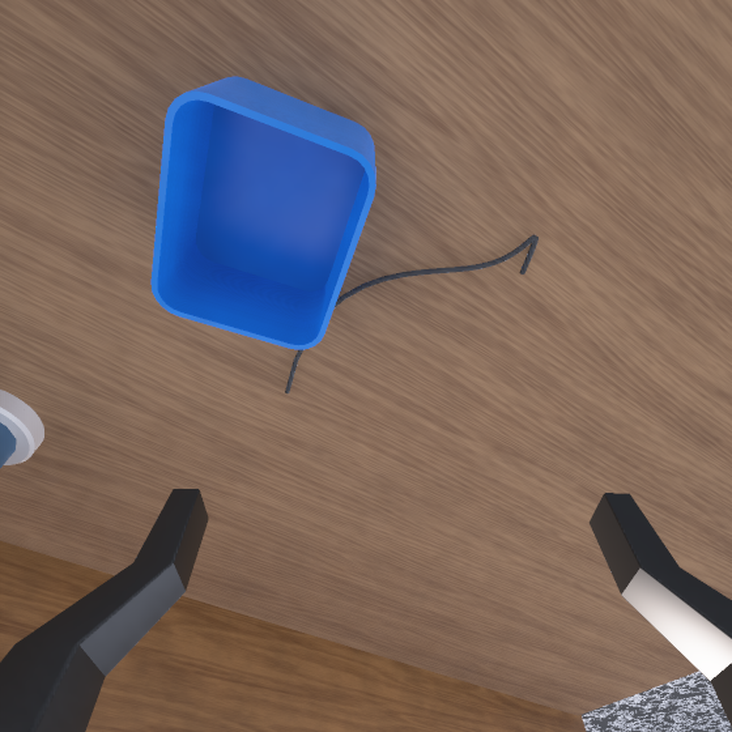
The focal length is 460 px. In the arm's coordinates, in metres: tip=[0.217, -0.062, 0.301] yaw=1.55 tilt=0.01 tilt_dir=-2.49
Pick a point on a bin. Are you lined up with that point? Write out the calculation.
Bin: at (259, 211)
Spot straight below the gripper: (381, 198)
Offset right in the picture ≈ -0.085 m
Offset up in the picture ≈ -0.009 m
Picture right, in the arm's axes = (cos(yaw), sin(yaw)) = (cos(1.55), sin(1.55)) = (0.021, 1.000)
Picture up, in the arm's axes = (-sin(yaw), cos(yaw)) = (-1.000, 0.021)
Move = offset right · picture right + offset up · picture up = -0.085 · (0.021, 1.000) + (-0.009) · (-1.000, 0.021) = (0.007, -0.085) m
New position = tip + move = (0.217, -0.062) + (0.007, -0.085) = (0.224, -0.147) m
Length of the move = √(0.007² + (-0.085)²) = 0.085 m
Lined up (within 0.02 m)? 0.085 ≥ 0.02, so no
